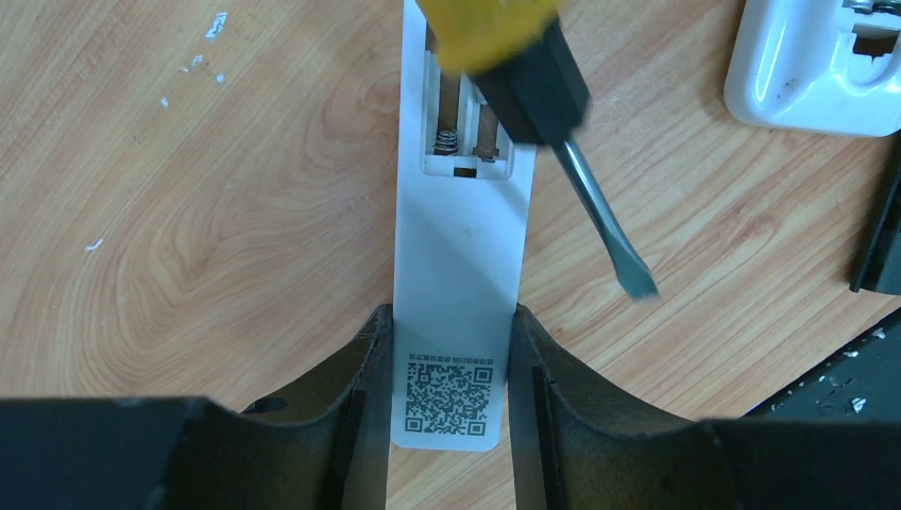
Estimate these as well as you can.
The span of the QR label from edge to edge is 1.0 in.
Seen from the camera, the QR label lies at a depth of 5.4 in.
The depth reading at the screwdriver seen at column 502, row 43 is 2.3 in.
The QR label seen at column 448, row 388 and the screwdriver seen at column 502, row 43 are 4.0 in apart.
